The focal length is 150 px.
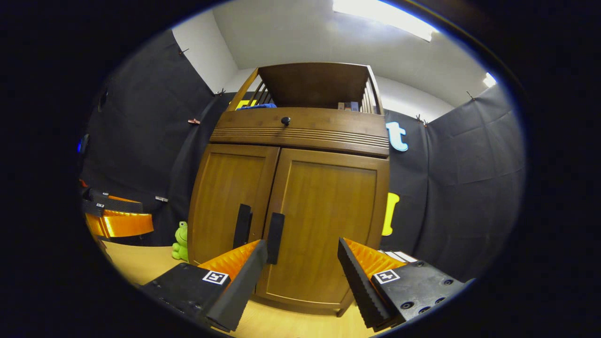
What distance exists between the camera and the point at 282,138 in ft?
1.31

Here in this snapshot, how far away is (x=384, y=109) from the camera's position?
3.443 feet

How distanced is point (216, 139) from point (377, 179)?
50.9 centimetres

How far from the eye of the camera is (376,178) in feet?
1.08

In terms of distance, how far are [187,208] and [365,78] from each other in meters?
1.48

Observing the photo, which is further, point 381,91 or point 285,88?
point 381,91

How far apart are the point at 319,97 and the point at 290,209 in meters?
0.81

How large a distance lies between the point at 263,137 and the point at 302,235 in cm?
31.4

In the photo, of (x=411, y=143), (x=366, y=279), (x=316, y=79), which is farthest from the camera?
(x=411, y=143)

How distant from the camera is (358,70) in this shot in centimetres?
57.1

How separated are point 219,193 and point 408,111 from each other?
159.2 centimetres

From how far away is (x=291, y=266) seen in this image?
1.004ft

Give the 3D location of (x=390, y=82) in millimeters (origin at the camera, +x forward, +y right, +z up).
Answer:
(1620, 1354, 1561)

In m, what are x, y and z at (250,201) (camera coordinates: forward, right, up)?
(0.368, -0.132, -0.085)

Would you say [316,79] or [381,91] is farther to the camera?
[381,91]

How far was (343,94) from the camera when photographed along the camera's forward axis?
762 millimetres

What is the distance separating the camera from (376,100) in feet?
1.43

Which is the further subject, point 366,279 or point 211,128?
point 211,128

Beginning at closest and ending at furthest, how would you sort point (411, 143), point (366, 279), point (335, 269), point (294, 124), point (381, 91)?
point (366, 279) → point (335, 269) → point (294, 124) → point (411, 143) → point (381, 91)

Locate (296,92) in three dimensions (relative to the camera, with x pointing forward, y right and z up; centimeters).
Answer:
(83.8, -3.7, 57.3)

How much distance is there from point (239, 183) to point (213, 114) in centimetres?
104.5

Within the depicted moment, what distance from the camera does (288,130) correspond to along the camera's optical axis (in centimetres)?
40.7

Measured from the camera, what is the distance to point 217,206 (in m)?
0.38
